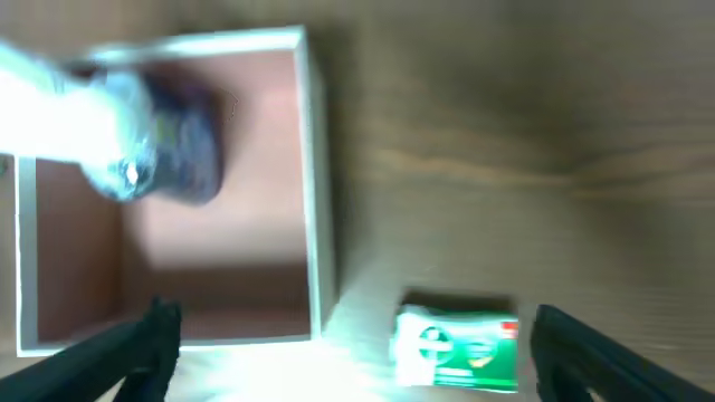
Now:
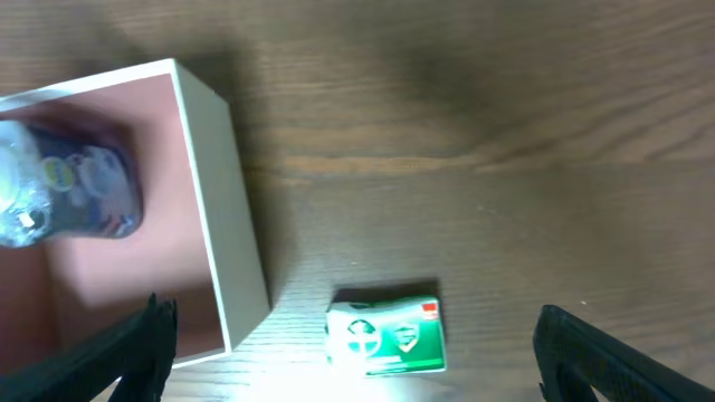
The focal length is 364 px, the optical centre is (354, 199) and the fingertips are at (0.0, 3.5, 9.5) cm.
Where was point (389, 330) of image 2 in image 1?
[463, 343]
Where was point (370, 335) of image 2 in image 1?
[443, 344]
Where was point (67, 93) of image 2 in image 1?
[185, 54]
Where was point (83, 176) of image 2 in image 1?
[182, 139]
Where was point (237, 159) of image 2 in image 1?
[326, 143]
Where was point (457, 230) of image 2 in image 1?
[541, 250]
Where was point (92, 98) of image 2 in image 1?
[202, 62]
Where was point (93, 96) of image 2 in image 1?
[205, 60]
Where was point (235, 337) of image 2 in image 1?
[322, 325]
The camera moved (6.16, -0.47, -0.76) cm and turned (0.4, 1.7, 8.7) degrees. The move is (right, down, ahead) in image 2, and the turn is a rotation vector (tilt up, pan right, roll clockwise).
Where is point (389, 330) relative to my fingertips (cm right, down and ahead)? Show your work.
Match in image 1: (463, 343)
Lens distortion: small
Corrected for the turn = (463, 343) rotated by (-0.4, -1.7, -8.7) degrees = (472, 327)
Shift in x = 472 - 389 = 83 px
Pixels from centre = 472 - 354 = 118 px
Depth = (focal length * move right - pixels from centre * move ahead) / shift = (364 * 6.16 - 118 * (-0.76)) / 83 = (2242.24 - (-89.68)) / 83 = 2331.92 / 83 = 28.1 cm
Right of the camera = (x - centre x) * depth / focal length = (389 - 354) * 28.1 / 364 = 2.7 cm
Down from the camera = (y - centre y) * depth / focal length = (330 - 199) * 28.1 / 364 = 10.1 cm
Offset = (right, down, depth) - fingertips = (2.7, 10.1, 28.1) - (0.0, 3.5, 9.5) = (2.7, 6.6, 18.6) cm
Between the fingers? no
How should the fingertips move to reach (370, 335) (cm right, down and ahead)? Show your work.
Match in image 1: (443, 344)
Lens distortion: small
Corrected for the turn = (443, 344) rotated by (-0.4, -1.7, -8.7) degrees = (453, 332)
Shift in x = 453 - 370 = 83 px
Pixels from centre = 453 - 354 = 99 px
Depth = (focal length * move right - pixels from centre * move ahead) / shift = (364 * 6.16 - 99 * (-0.76)) / 83 = (2242.24 - (-75.24)) / 83 = 2317.48 / 83 = 27.9 cm
Right of the camera = (x - centre x) * depth / focal length = (370 - 354) * 27.9 / 364 = 1.2 cm
Down from the camera = (y - centre y) * depth / focal length = (335 - 199) * 27.9 / 364 = 10.4 cm
Offset = (right, down, depth) - fingertips = (1.2, 10.4, 27.9) - (0.0, 3.5, 9.5) = (1.2, 6.9, 18.4) cm
Between the fingers? no
